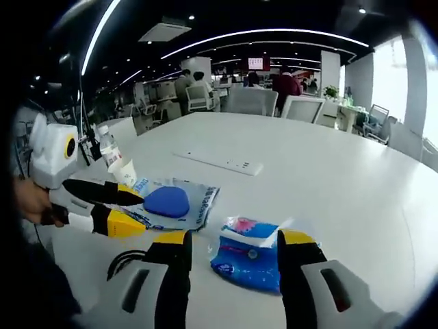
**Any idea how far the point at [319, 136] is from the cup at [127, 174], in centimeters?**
73.3 centimeters

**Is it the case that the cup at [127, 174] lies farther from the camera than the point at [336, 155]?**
no

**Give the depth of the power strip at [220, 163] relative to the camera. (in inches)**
16.0 inches

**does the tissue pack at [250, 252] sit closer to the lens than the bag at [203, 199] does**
yes

